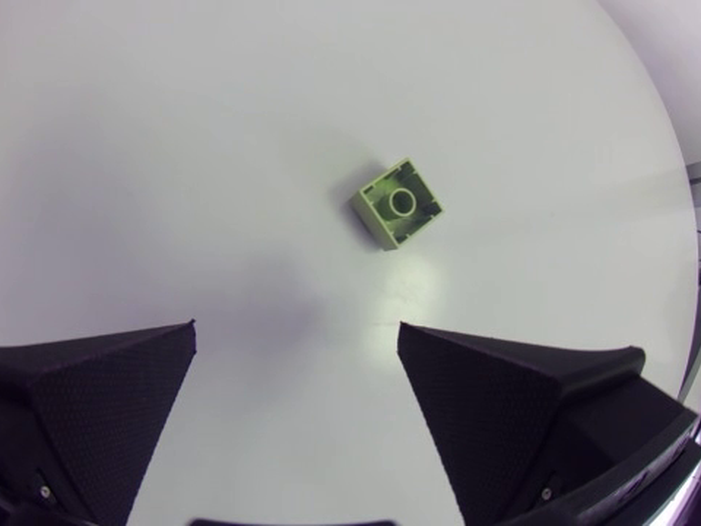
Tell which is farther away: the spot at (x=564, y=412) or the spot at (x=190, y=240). The spot at (x=190, y=240)
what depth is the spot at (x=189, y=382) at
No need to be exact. 15 cm
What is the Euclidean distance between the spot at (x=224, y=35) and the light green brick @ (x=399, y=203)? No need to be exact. 14 cm
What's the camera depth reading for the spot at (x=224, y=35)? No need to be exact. 15 cm
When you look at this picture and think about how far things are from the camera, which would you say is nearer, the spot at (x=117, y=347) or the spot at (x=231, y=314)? The spot at (x=117, y=347)
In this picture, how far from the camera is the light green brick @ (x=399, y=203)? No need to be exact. 16 cm
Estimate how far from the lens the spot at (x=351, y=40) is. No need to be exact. 17 cm
